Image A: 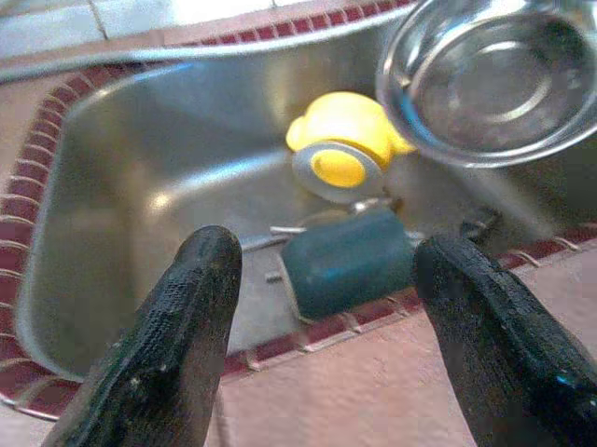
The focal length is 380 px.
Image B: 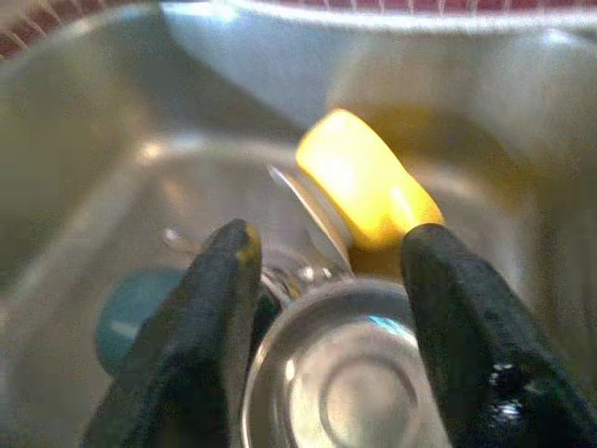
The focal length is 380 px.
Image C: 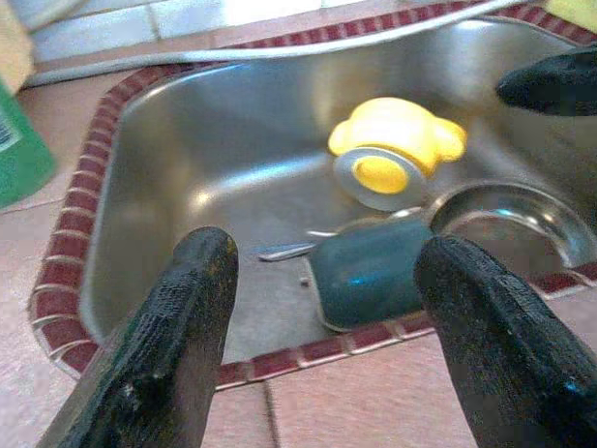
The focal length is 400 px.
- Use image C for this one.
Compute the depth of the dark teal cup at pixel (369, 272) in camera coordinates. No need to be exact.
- roughly 11 inches
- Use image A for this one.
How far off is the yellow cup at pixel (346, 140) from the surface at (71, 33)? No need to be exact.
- roughly 12 inches
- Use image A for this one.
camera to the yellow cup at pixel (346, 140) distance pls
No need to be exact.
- roughly 14 inches
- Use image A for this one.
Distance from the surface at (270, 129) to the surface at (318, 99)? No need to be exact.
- roughly 3 inches
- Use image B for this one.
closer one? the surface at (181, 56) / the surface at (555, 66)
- the surface at (555, 66)
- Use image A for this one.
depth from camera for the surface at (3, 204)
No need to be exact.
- roughly 8 inches
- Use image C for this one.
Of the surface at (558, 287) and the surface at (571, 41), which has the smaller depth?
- the surface at (558, 287)
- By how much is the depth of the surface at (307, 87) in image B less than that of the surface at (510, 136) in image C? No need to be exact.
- 5 inches
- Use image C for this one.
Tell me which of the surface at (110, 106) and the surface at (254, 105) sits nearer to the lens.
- the surface at (110, 106)
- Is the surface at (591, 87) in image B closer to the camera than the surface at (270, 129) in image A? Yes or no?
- yes
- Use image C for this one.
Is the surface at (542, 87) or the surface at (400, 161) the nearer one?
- the surface at (542, 87)
